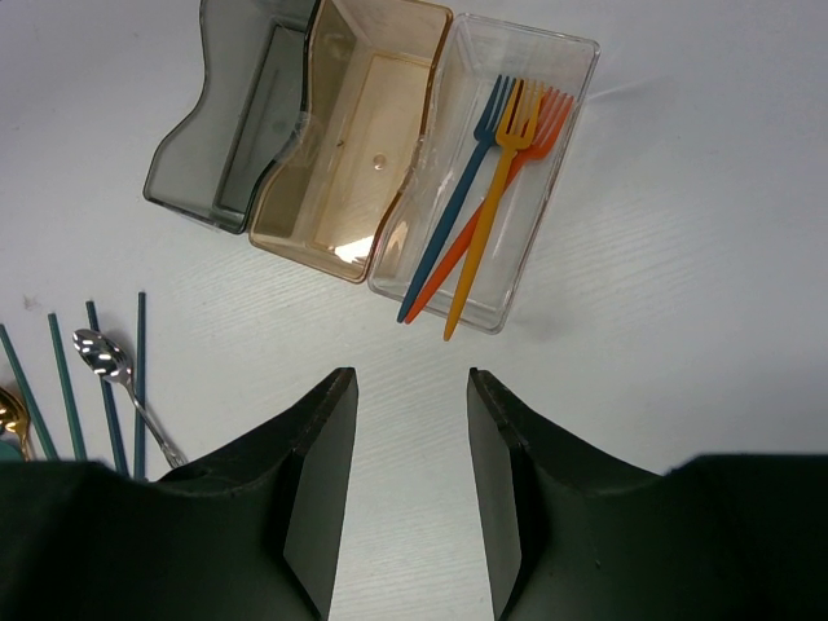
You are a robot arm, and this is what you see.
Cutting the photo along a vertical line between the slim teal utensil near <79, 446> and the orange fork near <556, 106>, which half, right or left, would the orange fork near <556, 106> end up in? right
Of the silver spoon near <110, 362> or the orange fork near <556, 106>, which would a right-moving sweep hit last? the orange fork
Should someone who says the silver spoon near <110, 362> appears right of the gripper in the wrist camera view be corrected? yes
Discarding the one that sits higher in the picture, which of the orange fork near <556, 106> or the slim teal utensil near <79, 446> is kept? the slim teal utensil
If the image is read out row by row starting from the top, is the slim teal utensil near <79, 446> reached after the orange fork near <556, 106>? yes
